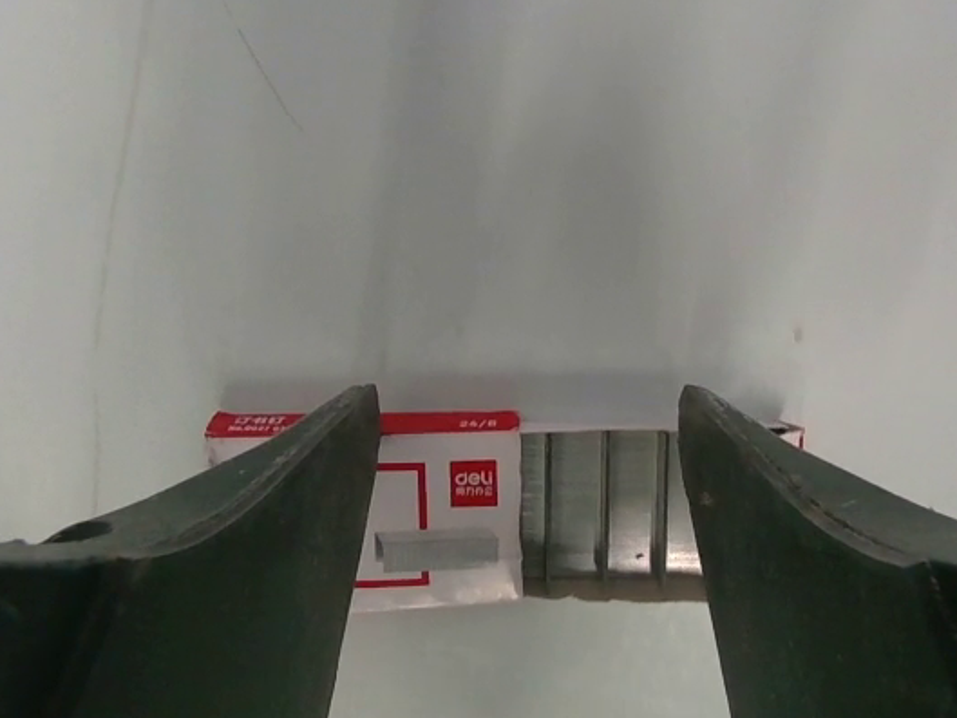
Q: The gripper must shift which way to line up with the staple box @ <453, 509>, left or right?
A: Left
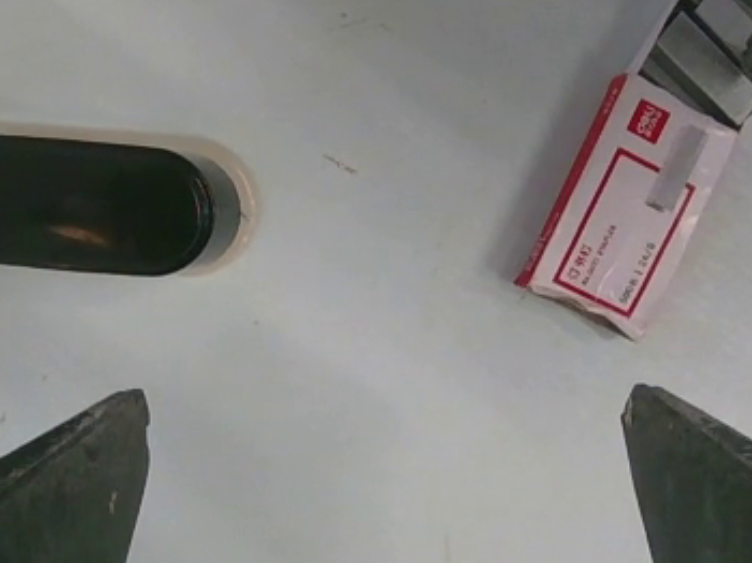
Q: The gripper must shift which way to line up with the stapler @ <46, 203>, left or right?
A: Left
